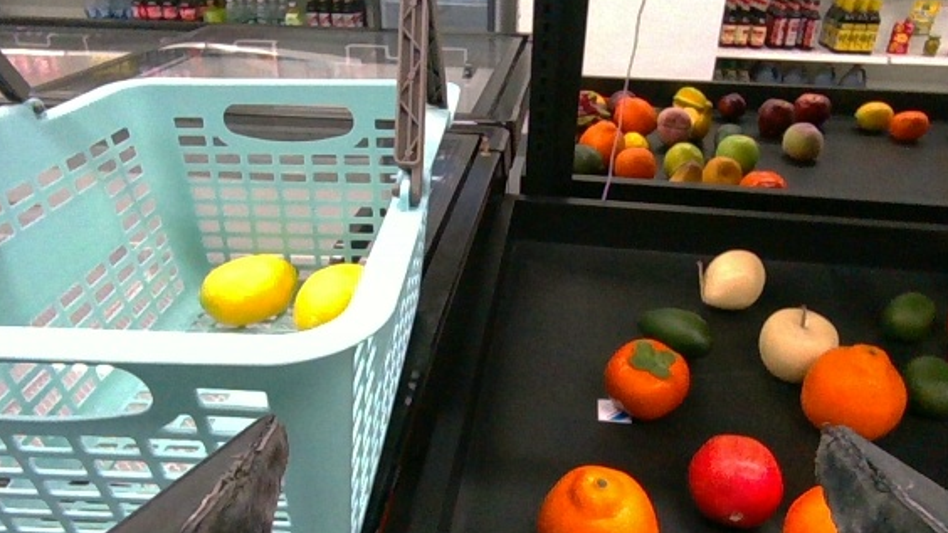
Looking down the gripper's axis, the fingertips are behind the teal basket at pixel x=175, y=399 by 114 mm.
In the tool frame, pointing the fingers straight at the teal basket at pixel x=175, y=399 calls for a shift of 123 mm to the left and 81 mm down.
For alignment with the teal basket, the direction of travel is left.
